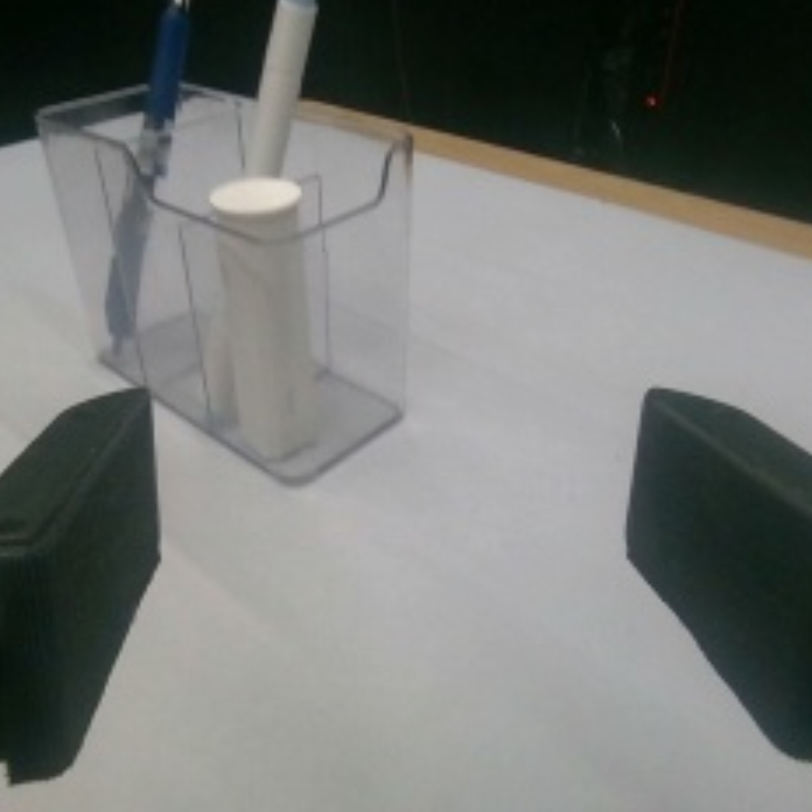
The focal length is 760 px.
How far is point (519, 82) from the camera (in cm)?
165.0
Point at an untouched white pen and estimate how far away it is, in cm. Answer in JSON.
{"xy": [285, 54], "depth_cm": 24.4}
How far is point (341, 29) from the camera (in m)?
1.391
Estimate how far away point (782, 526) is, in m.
0.073
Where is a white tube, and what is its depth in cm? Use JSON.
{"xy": [257, 204], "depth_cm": 21.3}
